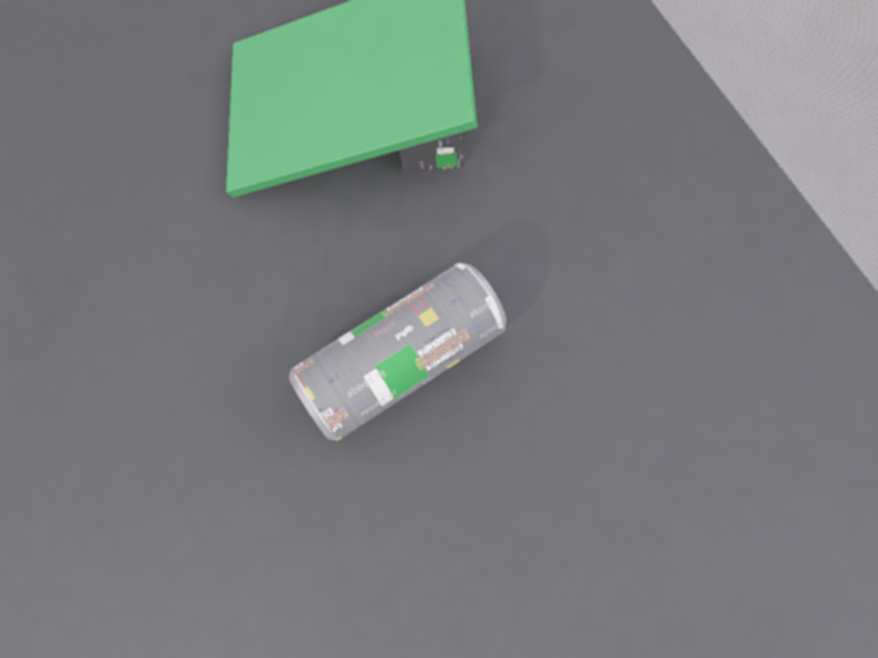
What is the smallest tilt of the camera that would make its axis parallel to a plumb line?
21 deg
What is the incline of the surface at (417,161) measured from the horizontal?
90 deg
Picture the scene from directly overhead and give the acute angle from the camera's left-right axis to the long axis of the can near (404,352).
34 deg
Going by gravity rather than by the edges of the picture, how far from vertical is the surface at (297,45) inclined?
72 deg
